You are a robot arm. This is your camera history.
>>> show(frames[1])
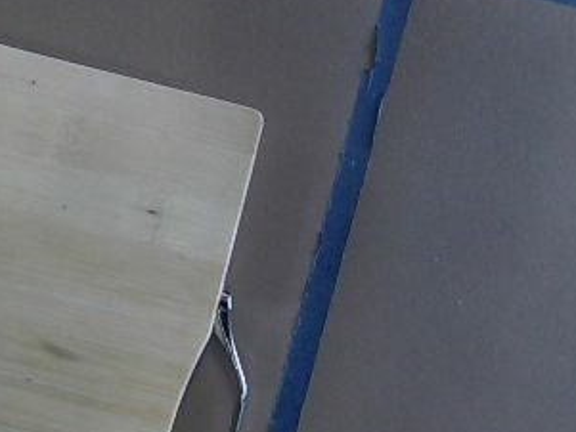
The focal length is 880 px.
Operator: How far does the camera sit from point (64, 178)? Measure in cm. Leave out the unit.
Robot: 30.4
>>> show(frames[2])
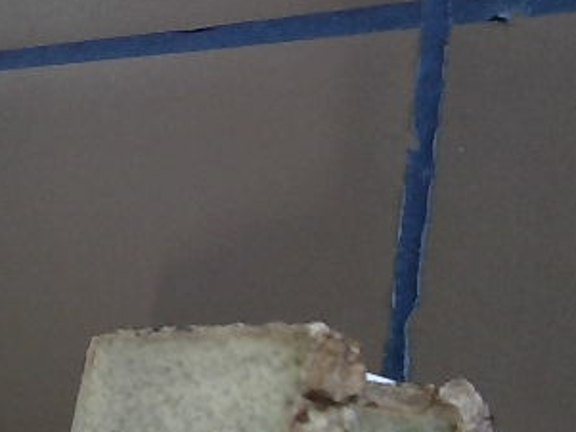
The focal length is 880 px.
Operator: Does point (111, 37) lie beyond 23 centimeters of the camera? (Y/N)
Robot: Y
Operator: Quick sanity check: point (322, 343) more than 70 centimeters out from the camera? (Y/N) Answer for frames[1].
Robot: N
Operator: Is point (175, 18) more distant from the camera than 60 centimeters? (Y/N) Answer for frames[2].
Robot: N
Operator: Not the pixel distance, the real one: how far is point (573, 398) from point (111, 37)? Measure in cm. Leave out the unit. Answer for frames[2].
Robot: 22.9
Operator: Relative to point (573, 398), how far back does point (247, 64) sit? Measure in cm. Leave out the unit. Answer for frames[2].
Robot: 7.7
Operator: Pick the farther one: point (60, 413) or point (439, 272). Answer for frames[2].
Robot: point (60, 413)
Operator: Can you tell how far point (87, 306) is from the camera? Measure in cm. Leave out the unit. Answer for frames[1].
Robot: 30.3
